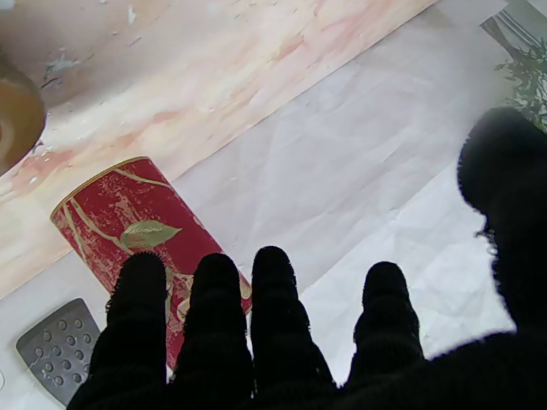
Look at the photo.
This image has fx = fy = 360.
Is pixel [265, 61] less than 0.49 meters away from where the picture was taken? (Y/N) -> Y
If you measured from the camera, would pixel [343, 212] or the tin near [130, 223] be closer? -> That would be the tin near [130, 223].
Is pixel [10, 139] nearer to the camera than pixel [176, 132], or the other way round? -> Pixel [10, 139] is closer to the camera.
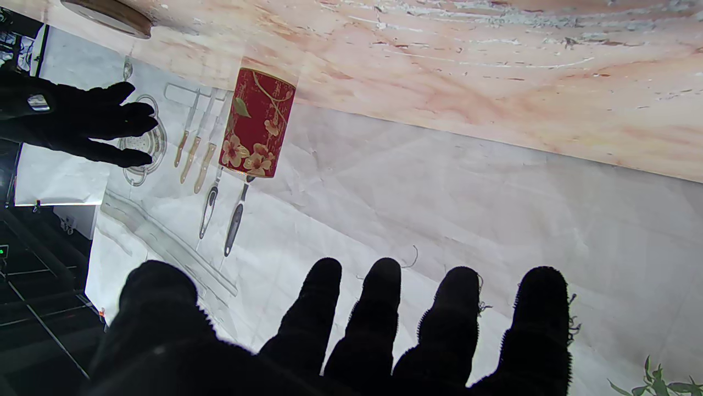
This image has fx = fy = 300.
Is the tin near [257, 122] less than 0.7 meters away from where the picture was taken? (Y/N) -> Y
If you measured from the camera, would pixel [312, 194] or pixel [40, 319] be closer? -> That would be pixel [312, 194].
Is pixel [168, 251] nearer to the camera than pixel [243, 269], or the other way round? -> Pixel [243, 269] is closer to the camera.
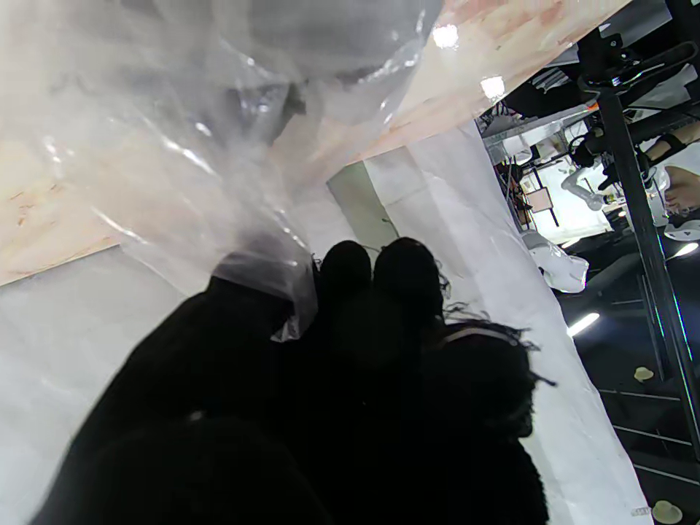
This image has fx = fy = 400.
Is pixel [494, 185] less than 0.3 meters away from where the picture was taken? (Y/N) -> N
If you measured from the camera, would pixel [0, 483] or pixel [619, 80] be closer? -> That would be pixel [0, 483].
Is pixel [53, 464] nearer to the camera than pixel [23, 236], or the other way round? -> Pixel [23, 236] is closer to the camera.
